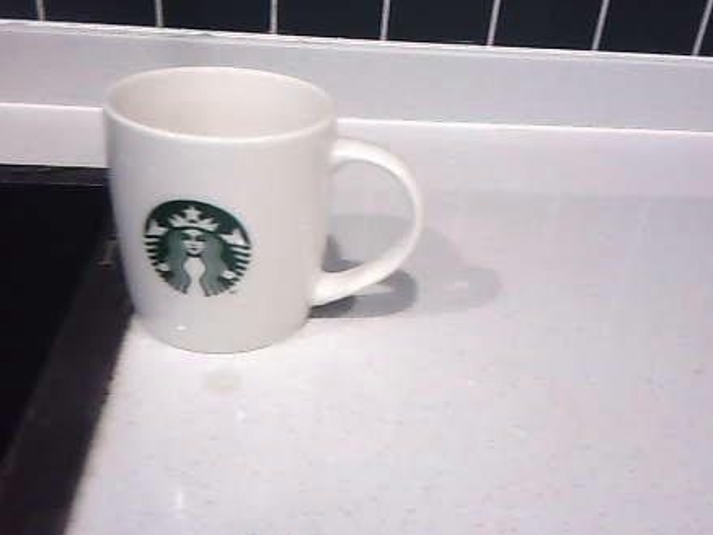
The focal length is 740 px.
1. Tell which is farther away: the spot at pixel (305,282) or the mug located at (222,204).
spot at pixel (305,282)
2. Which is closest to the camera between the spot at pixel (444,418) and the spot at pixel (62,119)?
spot at pixel (444,418)
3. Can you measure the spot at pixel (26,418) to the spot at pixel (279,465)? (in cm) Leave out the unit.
8.6
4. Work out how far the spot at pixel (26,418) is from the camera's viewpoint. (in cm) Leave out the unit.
24.6
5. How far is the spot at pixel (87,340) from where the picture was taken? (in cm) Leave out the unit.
28.7
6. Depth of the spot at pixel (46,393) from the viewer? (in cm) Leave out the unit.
25.8
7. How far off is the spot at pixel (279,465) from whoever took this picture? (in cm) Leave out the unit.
24.3
